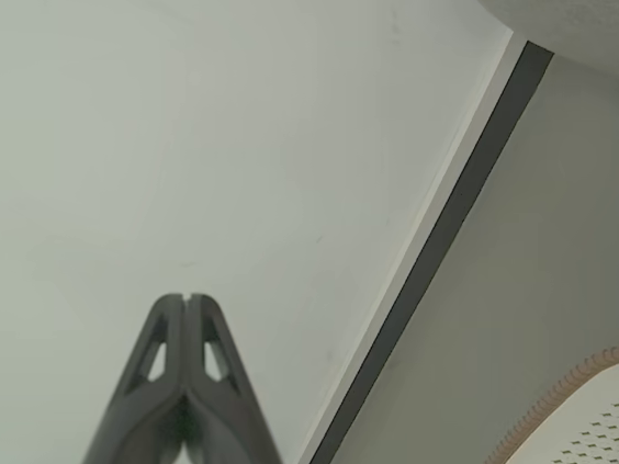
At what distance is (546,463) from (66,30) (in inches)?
25.21

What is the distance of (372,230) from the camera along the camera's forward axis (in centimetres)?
80.6

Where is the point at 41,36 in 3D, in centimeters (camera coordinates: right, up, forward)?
(-29.6, 22.1, 56.8)

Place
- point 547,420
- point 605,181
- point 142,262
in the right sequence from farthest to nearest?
point 142,262 → point 605,181 → point 547,420

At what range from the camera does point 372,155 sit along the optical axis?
29.42 inches

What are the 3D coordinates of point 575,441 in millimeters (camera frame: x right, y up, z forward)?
(221, -177, 488)

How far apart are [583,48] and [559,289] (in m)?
0.379

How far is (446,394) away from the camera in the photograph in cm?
79.2

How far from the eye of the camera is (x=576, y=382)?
1.467 feet

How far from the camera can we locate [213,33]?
0.620 metres

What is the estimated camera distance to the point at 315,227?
778 millimetres

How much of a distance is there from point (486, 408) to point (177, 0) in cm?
61.7

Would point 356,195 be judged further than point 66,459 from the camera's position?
No

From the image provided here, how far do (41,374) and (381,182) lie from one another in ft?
1.942

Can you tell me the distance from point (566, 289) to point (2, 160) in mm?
676

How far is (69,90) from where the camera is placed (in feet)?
1.976

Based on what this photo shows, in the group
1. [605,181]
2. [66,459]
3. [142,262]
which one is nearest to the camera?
[605,181]

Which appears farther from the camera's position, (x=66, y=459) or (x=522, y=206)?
(x=66, y=459)

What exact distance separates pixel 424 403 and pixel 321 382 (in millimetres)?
178

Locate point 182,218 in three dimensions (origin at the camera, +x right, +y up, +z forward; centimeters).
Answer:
(-17.1, 1.9, 71.8)

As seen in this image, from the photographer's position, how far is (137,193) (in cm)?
68.4

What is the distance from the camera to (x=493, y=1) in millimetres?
395
